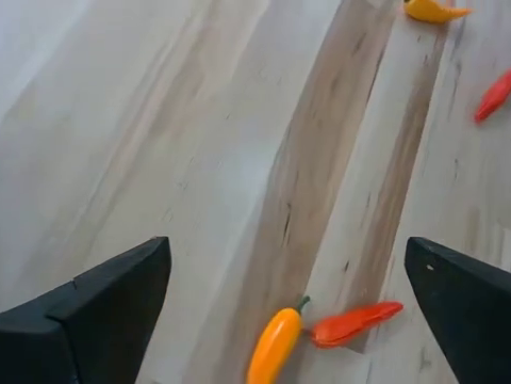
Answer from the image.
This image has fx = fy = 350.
Looking at the gripper, you'd find the red pepper @ (x=357, y=321) off to the right in this shot.
To reach the red pepper @ (x=357, y=321), the orange pepper @ (x=275, y=344) would have to move horizontally in the image, toward the right.
The vertical direction in the image that takes the gripper away from the orange pepper @ (x=275, y=344) is up.
